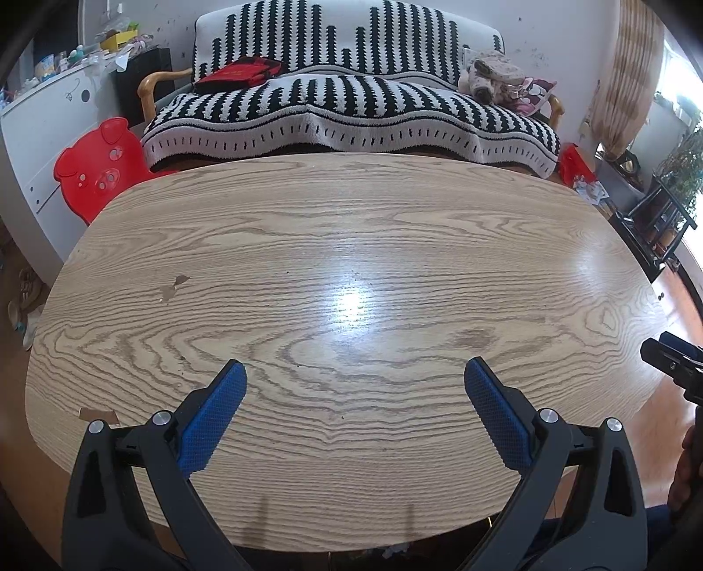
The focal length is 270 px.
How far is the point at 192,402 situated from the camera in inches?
3.01

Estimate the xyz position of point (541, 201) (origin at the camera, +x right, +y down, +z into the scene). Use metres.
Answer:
(0.381, -0.168, 0.427)

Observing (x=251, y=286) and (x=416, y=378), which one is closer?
(x=416, y=378)

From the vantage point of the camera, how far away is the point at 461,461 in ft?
0.556

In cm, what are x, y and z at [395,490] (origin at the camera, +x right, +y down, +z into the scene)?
(3.2, 15.3, 15.6)

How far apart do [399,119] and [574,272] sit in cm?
67.7

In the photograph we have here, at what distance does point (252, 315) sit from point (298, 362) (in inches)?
2.59

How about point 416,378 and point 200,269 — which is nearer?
point 416,378

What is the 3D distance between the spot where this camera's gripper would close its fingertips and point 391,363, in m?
0.102

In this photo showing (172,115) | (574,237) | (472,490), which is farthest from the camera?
(172,115)

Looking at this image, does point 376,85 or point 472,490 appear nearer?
point 472,490

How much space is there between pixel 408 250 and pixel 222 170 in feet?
1.152

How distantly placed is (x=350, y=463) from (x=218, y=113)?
3.024 feet

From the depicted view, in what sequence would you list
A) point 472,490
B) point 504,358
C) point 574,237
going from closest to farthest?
point 472,490
point 504,358
point 574,237

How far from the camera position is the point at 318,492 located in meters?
0.153

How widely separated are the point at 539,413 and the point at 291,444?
172mm

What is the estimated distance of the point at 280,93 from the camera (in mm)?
669

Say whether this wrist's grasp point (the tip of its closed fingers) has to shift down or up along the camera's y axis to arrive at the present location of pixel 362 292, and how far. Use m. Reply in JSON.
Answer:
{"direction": "up", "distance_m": 0.027}

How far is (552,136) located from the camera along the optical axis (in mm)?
771

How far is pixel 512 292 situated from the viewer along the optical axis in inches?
10.94

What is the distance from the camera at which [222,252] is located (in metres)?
0.288

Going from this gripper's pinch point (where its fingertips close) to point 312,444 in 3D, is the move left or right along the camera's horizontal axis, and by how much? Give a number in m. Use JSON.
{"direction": "left", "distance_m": 0.030}

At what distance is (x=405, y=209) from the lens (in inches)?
13.96

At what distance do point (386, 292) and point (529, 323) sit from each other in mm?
168

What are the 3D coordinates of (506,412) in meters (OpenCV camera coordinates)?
(0.051, 0.042, 0.072)

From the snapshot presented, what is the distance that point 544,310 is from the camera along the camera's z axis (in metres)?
0.265

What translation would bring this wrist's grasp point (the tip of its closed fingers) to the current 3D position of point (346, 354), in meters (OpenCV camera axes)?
(-0.005, 0.025, 0.095)
